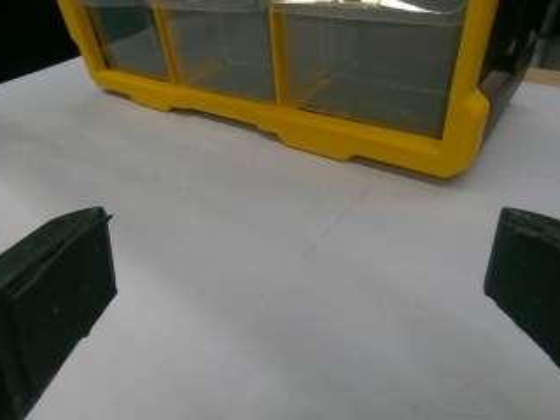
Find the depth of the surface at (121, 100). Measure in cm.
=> 39.6 cm
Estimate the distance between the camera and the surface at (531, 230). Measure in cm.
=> 7.9 cm
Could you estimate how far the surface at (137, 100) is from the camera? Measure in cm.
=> 37.9 cm
